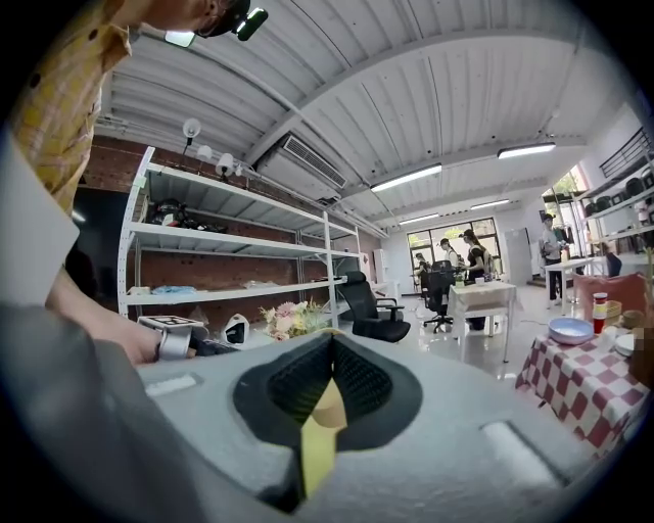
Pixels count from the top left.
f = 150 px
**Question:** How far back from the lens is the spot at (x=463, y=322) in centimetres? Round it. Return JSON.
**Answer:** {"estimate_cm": 122}

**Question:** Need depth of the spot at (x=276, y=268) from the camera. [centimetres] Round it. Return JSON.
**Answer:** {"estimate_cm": 227}

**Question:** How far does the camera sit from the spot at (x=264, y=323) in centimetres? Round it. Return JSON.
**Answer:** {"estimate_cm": 174}

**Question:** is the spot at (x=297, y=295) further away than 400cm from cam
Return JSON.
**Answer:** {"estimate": false}

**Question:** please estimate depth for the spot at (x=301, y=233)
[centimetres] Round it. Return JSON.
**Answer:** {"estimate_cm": 278}

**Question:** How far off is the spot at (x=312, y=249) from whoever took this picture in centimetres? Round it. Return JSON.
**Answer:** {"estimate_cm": 193}

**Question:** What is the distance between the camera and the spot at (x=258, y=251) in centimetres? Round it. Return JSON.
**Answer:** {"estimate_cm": 174}

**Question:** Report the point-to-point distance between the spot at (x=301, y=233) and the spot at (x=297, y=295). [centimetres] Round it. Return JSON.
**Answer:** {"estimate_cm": 111}

